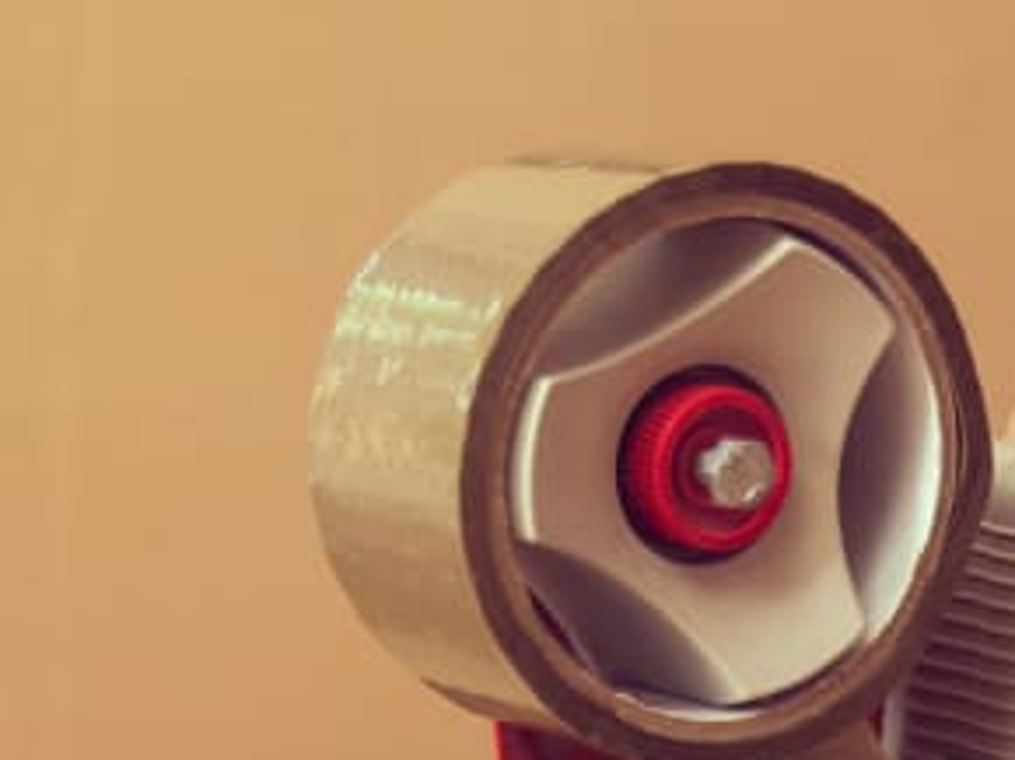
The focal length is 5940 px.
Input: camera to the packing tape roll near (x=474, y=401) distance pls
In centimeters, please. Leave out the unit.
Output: 86.6
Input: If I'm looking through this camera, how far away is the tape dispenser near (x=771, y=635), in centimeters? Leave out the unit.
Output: 90.0
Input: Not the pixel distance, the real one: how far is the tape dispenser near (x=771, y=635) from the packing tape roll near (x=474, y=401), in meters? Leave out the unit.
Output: 0.064
